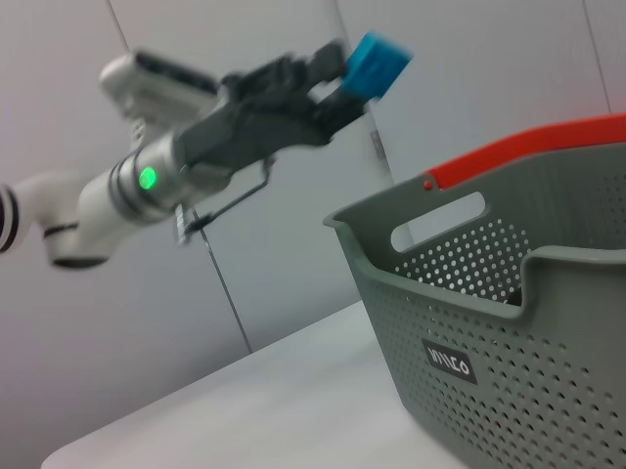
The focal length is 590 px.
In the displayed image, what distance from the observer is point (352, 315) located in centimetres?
86.0

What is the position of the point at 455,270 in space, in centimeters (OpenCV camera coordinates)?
(13.8, 3.3, 59.9)

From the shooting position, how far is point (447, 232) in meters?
0.595

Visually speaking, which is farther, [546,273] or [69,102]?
[69,102]

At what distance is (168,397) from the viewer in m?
0.811

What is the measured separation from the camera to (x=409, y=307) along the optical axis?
1.392 feet

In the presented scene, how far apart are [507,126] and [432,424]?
0.353 m

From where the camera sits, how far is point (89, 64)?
0.778 metres

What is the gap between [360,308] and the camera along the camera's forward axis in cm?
87.3

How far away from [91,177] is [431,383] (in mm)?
560

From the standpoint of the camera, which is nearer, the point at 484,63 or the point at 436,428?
the point at 436,428

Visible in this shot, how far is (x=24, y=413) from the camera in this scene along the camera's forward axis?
0.832 meters

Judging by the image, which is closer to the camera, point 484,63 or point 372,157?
point 484,63

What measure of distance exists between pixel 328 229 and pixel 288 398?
30.6 centimetres

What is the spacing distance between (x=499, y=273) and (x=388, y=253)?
12.7 centimetres

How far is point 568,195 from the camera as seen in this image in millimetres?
582

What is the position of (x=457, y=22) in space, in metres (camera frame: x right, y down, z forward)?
(0.156, -0.242, 0.673)
